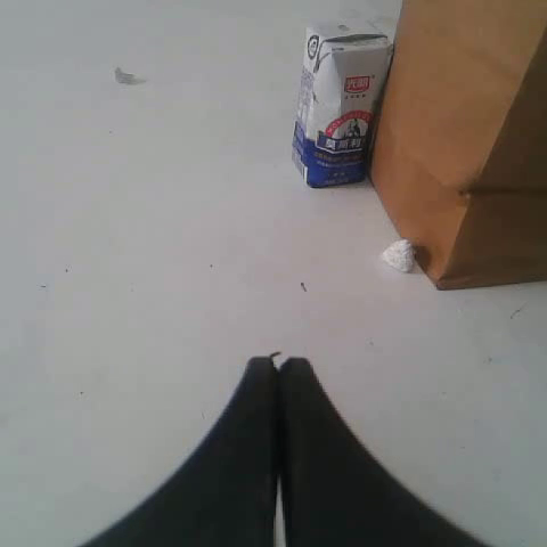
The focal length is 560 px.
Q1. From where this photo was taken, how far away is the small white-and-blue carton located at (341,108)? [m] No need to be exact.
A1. About 0.35 m.

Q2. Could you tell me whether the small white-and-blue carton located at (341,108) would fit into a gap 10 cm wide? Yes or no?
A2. Yes.

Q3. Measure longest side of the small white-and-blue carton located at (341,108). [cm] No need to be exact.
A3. About 11 cm.

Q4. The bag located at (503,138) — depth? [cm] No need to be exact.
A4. About 27 cm.

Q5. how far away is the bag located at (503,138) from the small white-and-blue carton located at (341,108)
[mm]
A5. About 111 mm.

